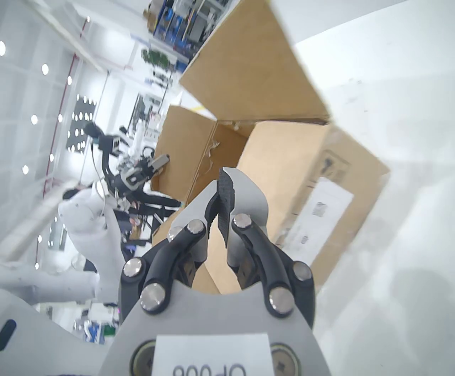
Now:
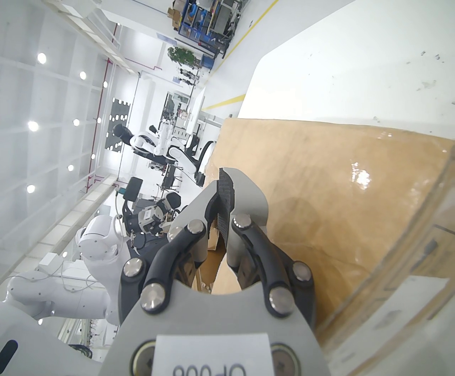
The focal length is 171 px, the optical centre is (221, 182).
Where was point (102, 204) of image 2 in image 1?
hidden
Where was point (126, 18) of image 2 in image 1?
[98, 15]
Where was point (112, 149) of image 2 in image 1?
[74, 150]
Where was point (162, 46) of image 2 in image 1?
[134, 47]
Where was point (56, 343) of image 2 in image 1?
[52, 325]
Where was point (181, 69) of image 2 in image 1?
[154, 72]
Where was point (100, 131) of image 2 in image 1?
[60, 131]
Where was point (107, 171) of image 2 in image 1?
[67, 174]
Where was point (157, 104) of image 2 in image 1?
[126, 105]
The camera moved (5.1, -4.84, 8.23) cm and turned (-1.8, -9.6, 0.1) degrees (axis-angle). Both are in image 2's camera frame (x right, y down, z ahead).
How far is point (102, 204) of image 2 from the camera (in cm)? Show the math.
In image 1: hidden, so can't triangulate
Estimated depth ≈ 630.7 cm
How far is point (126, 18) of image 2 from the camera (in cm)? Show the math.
In image 1: (98, 15)
Lens distortion: too large to triangulate
Estimated depth ≈ 431.1 cm
